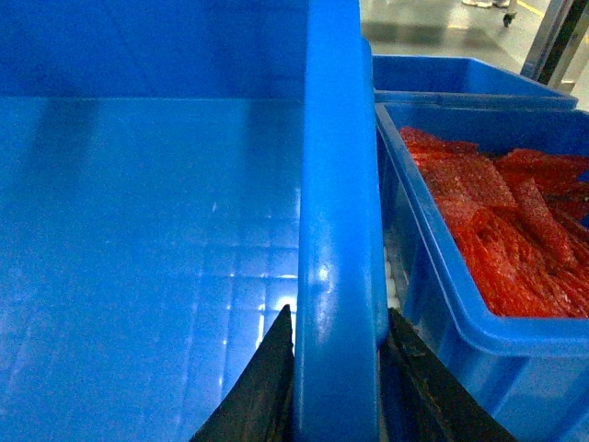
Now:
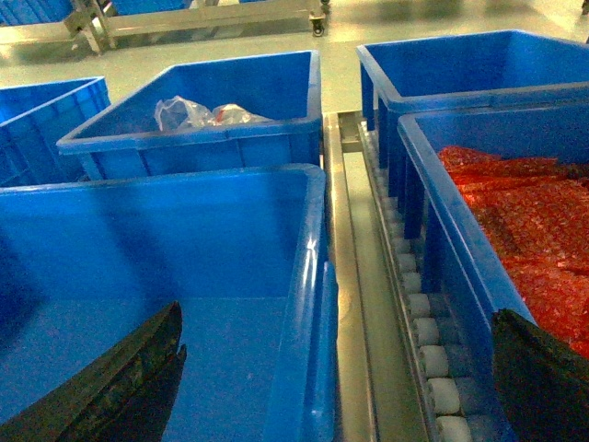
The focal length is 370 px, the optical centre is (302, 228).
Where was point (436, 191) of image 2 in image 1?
[391, 143]
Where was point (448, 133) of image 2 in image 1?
[407, 119]
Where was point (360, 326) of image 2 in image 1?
hidden
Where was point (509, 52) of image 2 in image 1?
[465, 74]
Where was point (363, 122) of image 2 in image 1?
hidden
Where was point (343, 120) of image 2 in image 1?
hidden
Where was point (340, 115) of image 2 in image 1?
hidden
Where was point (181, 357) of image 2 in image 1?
on the gripper
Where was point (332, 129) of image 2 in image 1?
hidden
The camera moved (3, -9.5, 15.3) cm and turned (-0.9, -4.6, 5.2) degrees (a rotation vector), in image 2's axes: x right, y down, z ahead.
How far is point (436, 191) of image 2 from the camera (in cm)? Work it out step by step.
Match in image 1: (391, 143)
Lens distortion: small
Without the rotation = (391, 143) rotated by (0.9, 4.6, -5.2) degrees = (415, 126)
Parallax in y = 126 - 191 = -65 px
Pixels from centre = 126 - 228 = -102 px
Depth = (focal length × move down - pixels from centre × move ahead) / parallax = (370 × (-9.5) - (-102) × 15.3) / (-65) = (-3515 - (-1560.6)) / (-65) = -1954.4 / (-65) = 30.1 cm
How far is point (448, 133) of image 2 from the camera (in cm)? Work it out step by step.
Match in image 1: (407, 119)
Lens distortion: small
Without the rotation = (407, 119) rotated by (0.9, 4.6, -5.2) degrees = (429, 99)
Parallax in y = 99 - 133 = -34 px
Pixels from centre = 99 - 228 = -129 px
Depth = (focal length × move down - pixels from centre × move ahead) / parallax = (370 × (-9.5) - (-129) × 15.3) / (-34) = (-3515 - (-1973.7)) / (-34) = -1541.3 / (-34) = 45.3 cm
